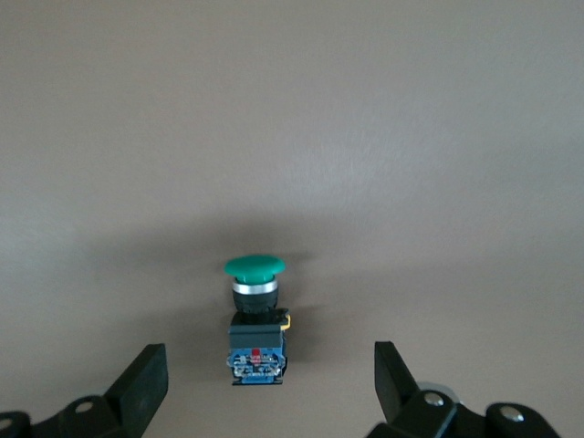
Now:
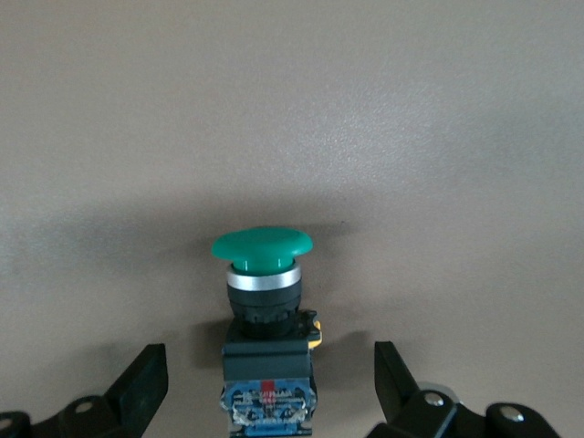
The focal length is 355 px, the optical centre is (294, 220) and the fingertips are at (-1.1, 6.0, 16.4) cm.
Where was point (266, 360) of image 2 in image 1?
[255, 337]
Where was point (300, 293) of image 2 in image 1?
[277, 296]
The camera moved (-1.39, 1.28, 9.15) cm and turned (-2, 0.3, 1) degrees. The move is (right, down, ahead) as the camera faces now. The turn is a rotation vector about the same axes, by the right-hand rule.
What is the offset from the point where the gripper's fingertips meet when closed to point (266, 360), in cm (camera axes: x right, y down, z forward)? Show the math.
In image 1: (255, 337)
Lens distortion: small
Corrected for the turn = (255, 337) rotated by (2, -0.3, -1) degrees = (255, 324)
Disparity in y = 324 - 360 = -36 px
Pixels from centre = 324 - 220 = 104 px
Depth = (focal length · move down - pixels from centre · move ahead) / disparity = (355 · 1.28 - 104 · 9.15) / (-36) = (454.4 - 951.6) / (-36) = -497.2 / (-36) = 13.8 cm
Right of the camera = (x - centre x) · depth / focal length = (266 - 294) · 13.8 / 355 = -1.1 cm
Down from the camera = (y - centre y) · depth / focal length = (360 - 220) · 13.8 / 355 = 5.4 cm
From the fingertips = (right, down, depth) - fingertips = (-1.1, 5.4, 13.8) - (-1.1, 6.0, 16.4) = (0.0, -0.6, -2.6) cm
Between the fingers? maybe
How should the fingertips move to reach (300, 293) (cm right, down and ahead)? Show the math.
In image 1: (277, 296)
Lens distortion: small
Corrected for the turn = (277, 296) rotated by (2, -0.3, -1) degrees = (276, 283)
Disparity in x = 276 - 300 = -24 px
Pixels from centre = 276 - 294 = -18 px
Depth = (focal length · move right - pixels from centre · move ahead) / disparity = (355 · (-1.39) - (-18) · 9.15) / (-24) = (-493.45 - (-164.7)) / (-24) = -328.75 / (-24) = 13.7 cm
Right of the camera = (x - centre x) · depth / focal length = (300 - 294) · 13.7 / 355 = 0.2 cm
Down from the camera = (y - centre y) · depth / focal length = (293 - 220) · 13.7 / 355 = 2.8 cm
From the fingertips = (right, down, depth) - fingertips = (0.2, 2.8, 13.7) - (-1.1, 6.0, 16.4) = (1.3, -3.2, -2.7) cm
Between the fingers? no
